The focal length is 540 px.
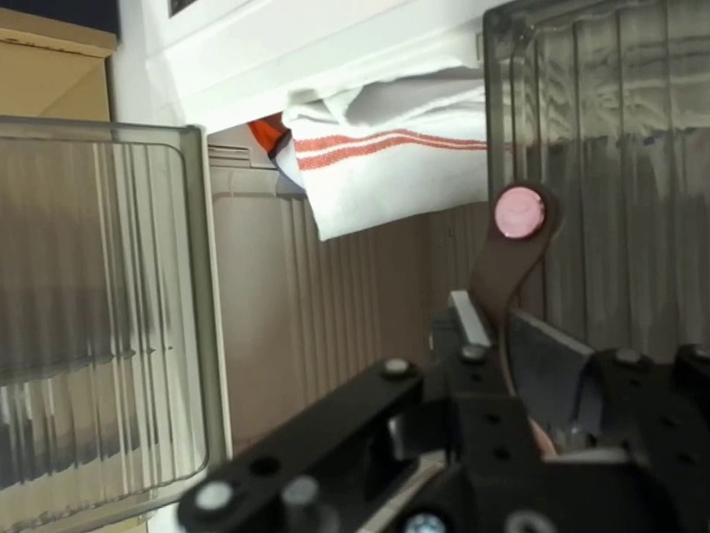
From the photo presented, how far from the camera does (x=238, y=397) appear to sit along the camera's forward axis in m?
0.358

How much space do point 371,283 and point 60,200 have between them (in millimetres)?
257

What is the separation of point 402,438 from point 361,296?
0.338 meters

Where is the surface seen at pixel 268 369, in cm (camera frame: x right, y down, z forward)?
(-6.0, 7.2, 38.1)

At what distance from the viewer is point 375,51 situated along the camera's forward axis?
7.71 inches

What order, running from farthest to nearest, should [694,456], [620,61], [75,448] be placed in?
1. [75,448]
2. [620,61]
3. [694,456]

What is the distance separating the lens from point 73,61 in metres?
1.008

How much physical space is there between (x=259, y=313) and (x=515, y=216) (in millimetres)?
251

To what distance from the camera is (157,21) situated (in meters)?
0.275

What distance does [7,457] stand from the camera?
0.862 ft

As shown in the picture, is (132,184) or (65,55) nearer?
(132,184)

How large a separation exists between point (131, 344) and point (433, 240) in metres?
0.294

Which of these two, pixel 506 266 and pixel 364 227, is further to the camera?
pixel 364 227

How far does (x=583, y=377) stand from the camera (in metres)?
0.116

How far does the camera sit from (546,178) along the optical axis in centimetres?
16.8

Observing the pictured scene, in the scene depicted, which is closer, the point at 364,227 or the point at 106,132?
the point at 106,132

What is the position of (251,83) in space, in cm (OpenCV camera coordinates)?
(-4.6, -8.2, 24.5)

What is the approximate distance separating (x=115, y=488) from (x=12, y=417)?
2.49 inches

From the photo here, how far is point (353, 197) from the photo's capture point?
12.91 inches

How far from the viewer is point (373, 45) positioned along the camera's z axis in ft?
0.638

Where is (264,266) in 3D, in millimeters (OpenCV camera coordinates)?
(-64, 0, 386)

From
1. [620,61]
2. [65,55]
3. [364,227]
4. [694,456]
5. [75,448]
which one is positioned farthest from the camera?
[65,55]

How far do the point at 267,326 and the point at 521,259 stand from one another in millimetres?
254
